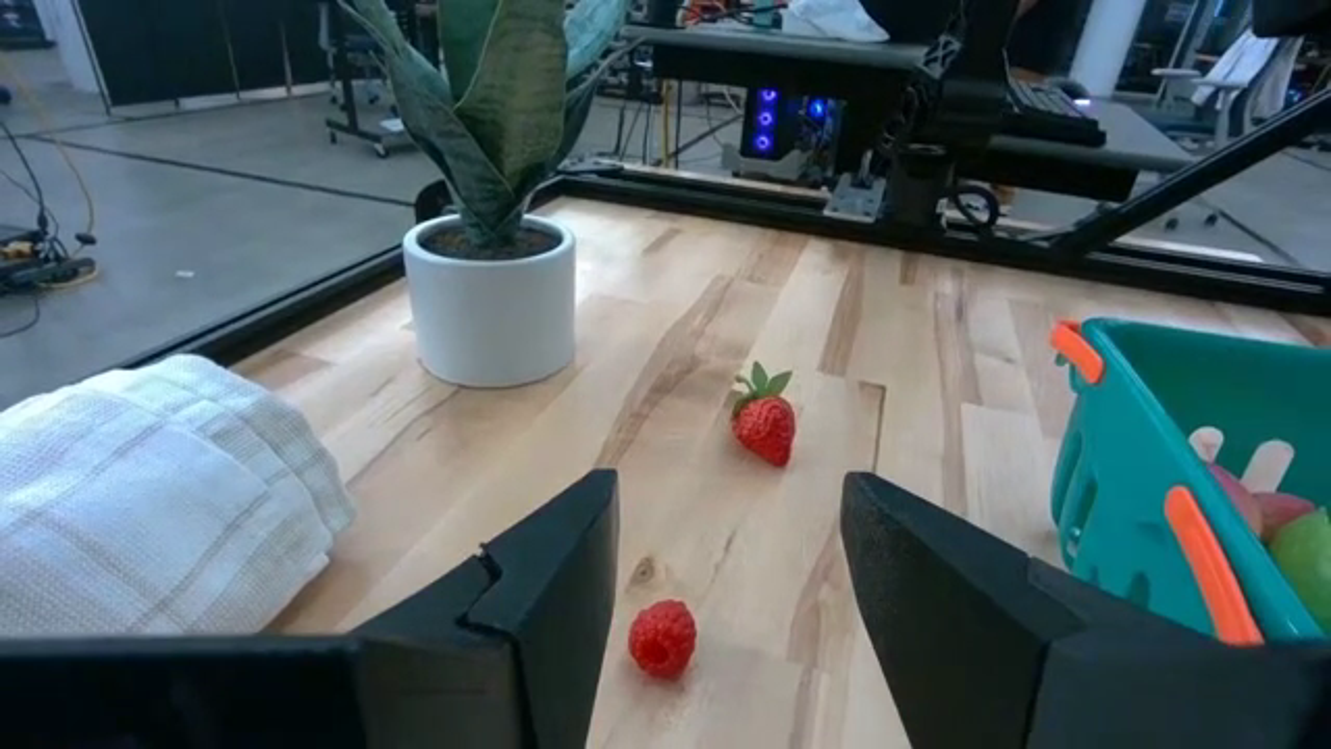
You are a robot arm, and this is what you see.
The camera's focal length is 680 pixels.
Pushing the strawberry at pixel 764,421 to the small red berry moves it, in depth from the camera, closer
Along the image's vertical axis, the strawberry at pixel 764,421 is displaced from the small red berry in this direction: up.
